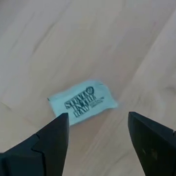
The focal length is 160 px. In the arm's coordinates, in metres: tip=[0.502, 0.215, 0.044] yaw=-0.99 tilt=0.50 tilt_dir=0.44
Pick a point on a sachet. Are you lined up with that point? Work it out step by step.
Sachet: at (81, 102)
Spot straight below the gripper: (91, 115)
Gap right in the picture: about -0.008 m
Gap up in the picture: about 0.013 m
Picture right, in the arm's axes = (cos(yaw), sin(yaw)) = (cos(-0.99), sin(-0.99)) = (0.549, -0.836)
Picture up, in the arm's axes = (-sin(yaw), cos(yaw)) = (0.836, 0.549)
Move = gap right * picture right + gap up * picture up = -0.008 * (0.549, -0.836) + 0.013 * (0.836, 0.549) = (0.006, 0.014) m
New position = tip + move = (0.502, 0.215) + (0.006, 0.014) = (0.508, 0.229) m
Length of the move = sqrt(0.006^2 + 0.014^2) = 0.015 m
Lined up (within 0.02 m)? 0.015 < 0.02, so yes
